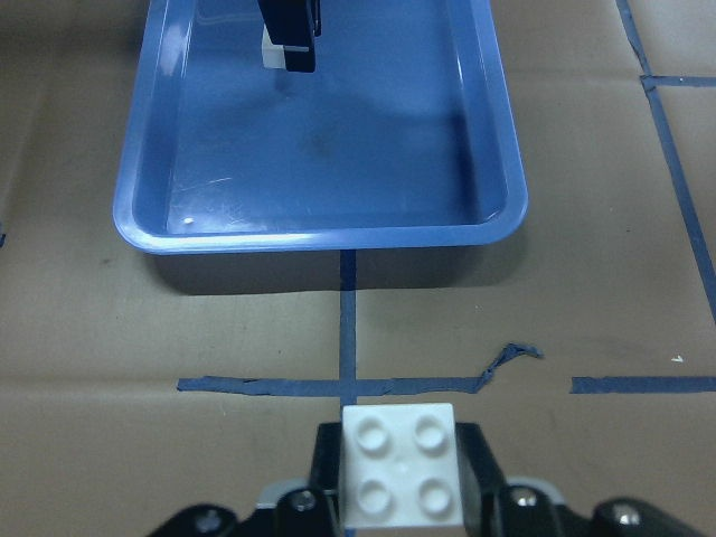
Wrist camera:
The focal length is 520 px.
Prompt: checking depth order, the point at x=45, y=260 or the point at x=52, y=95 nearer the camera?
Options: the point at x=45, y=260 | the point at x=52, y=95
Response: the point at x=45, y=260

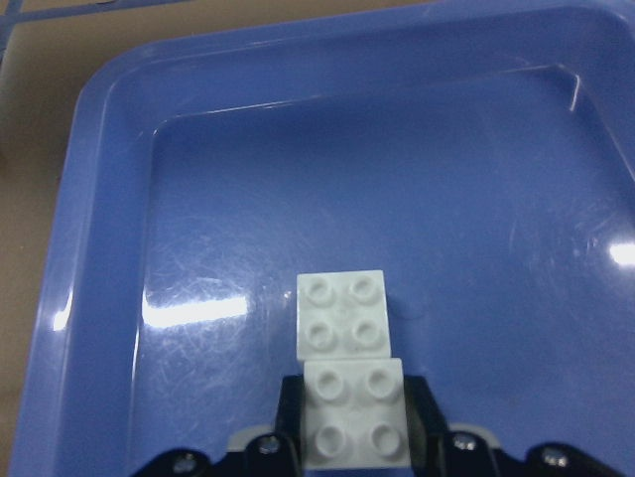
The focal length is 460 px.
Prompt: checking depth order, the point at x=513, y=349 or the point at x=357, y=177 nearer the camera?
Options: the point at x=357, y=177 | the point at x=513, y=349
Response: the point at x=513, y=349

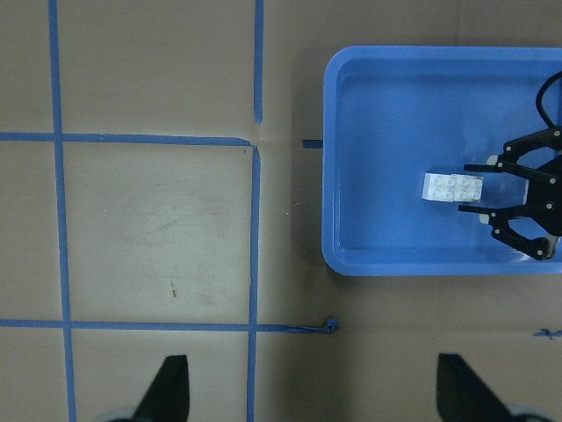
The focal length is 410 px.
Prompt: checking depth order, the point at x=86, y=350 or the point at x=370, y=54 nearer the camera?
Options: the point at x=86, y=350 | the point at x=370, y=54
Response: the point at x=370, y=54

